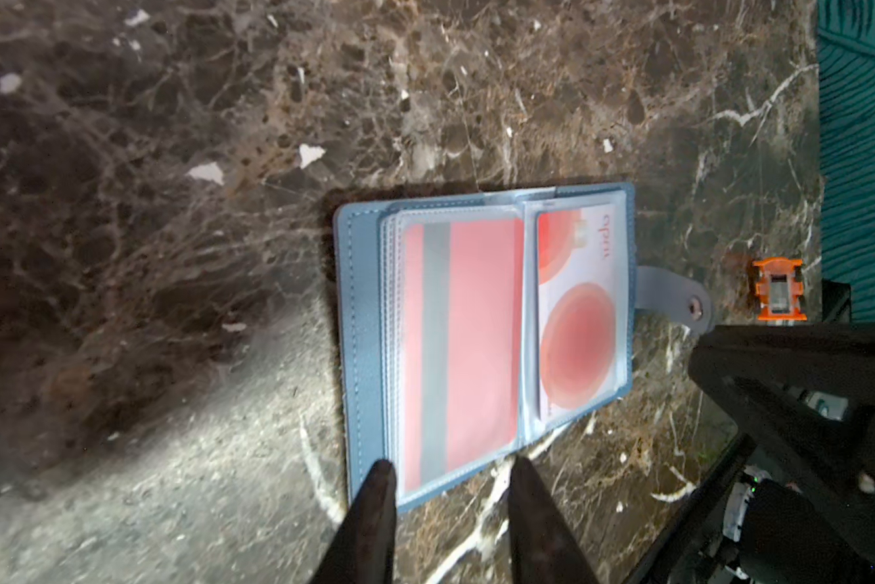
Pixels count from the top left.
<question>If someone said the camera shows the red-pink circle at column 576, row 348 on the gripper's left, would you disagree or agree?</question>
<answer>disagree</answer>
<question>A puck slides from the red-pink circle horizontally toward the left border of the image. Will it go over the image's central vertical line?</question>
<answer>yes</answer>
